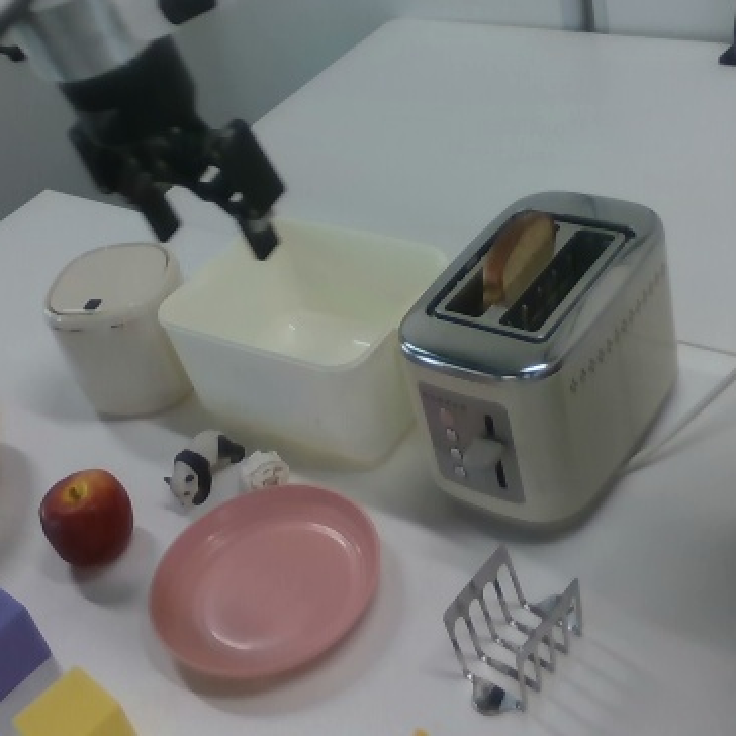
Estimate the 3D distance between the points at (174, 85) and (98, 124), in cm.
5.2
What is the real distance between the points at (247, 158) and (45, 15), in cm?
15.0
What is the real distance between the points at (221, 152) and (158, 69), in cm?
6.1
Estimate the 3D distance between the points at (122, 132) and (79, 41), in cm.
6.9
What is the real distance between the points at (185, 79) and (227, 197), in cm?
7.8
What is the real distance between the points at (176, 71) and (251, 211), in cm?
9.7
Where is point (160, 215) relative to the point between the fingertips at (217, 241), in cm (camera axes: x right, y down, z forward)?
-4.1, -1.8, 1.4
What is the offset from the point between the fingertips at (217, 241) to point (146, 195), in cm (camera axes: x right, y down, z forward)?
-4.9, -3.2, 0.2
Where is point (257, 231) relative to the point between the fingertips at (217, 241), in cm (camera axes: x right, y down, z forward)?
3.2, -0.6, -5.0
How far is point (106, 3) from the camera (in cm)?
68.2
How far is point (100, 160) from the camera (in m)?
0.825
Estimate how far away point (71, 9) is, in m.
0.676
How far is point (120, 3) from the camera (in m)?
0.685
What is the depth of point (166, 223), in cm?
86.1
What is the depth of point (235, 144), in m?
0.743
